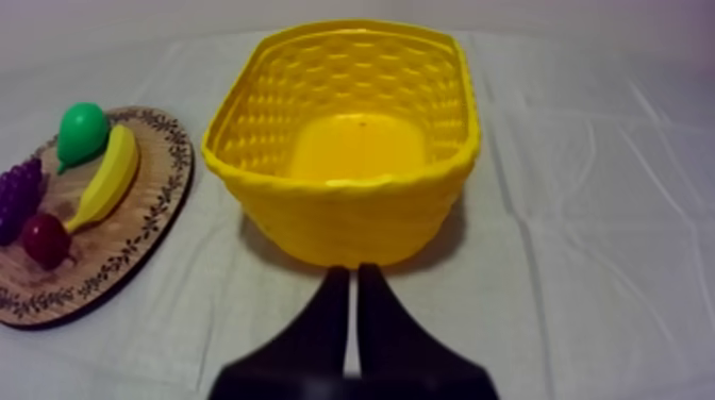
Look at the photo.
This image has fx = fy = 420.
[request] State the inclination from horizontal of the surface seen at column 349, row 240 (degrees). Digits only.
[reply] 84
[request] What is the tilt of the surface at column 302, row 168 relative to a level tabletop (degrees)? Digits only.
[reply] 2
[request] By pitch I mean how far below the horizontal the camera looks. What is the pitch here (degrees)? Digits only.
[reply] 48
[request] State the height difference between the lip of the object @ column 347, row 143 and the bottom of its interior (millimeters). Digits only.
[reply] 106
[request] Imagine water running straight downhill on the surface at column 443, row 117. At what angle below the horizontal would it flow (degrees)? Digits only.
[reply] 74
